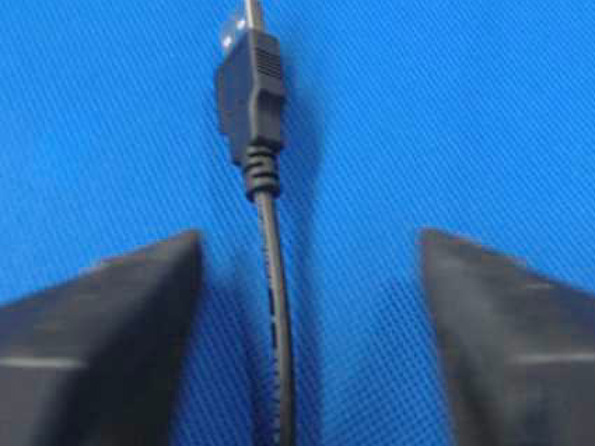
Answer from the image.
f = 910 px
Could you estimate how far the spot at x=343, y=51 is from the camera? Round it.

0.21 meters

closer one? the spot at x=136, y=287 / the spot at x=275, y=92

The spot at x=136, y=287

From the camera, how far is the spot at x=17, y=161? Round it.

0.19 meters

